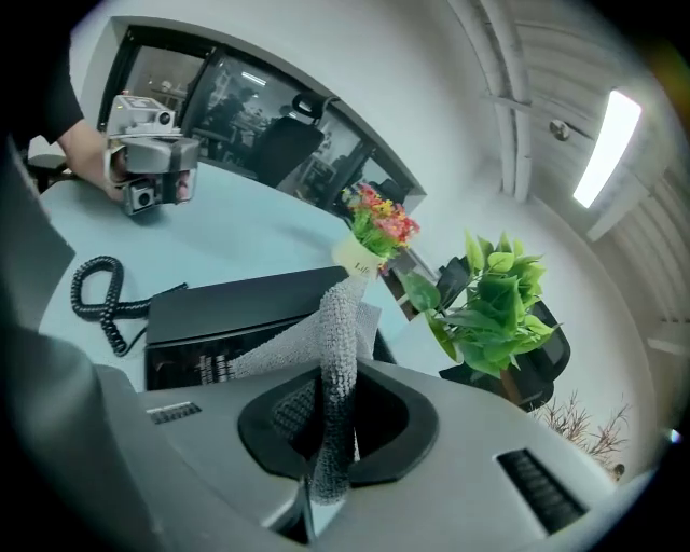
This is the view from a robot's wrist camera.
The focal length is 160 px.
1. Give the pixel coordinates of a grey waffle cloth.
(332, 346)
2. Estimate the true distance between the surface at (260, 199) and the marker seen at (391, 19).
I can't spot any marker.
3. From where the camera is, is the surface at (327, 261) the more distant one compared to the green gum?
I can't tell, because I don't see any green gum.
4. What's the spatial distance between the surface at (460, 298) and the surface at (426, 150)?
approximately 91.5 in
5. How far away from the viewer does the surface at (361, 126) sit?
approximately 55.9 in
